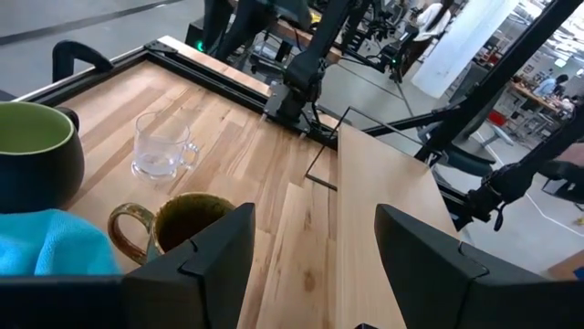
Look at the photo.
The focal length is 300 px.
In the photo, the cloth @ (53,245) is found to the left of the gripper.
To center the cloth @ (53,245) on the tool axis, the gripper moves 0.25 m to the left and 0.11 m down.
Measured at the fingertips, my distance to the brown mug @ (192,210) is 0.25 m.
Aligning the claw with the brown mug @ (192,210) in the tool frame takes 0.12 m to the left and 0.10 m down.
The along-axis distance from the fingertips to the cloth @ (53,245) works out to 0.15 m.
